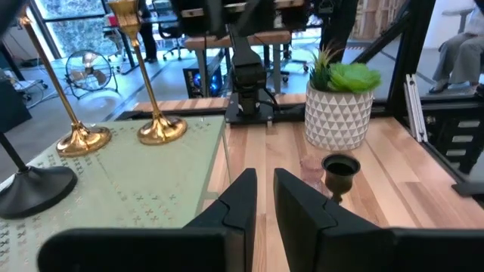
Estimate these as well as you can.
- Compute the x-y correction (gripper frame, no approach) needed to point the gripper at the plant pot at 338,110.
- right by 0.169 m / down by 0.053 m
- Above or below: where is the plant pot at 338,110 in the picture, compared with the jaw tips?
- above
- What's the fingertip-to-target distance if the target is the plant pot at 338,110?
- 0.402 m
